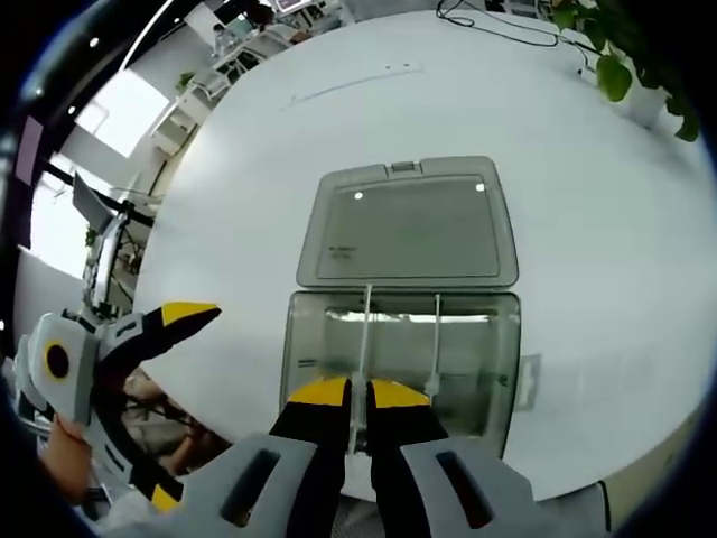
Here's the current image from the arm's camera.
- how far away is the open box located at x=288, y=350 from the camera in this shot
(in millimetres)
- That's 163mm.
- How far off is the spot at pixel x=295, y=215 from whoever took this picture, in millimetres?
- I'd say 258mm.
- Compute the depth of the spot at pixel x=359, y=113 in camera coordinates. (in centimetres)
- I'd say 27.9cm.
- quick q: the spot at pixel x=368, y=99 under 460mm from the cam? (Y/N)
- Y
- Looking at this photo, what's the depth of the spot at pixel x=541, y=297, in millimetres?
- The depth is 147mm.
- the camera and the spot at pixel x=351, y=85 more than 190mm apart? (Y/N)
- Y
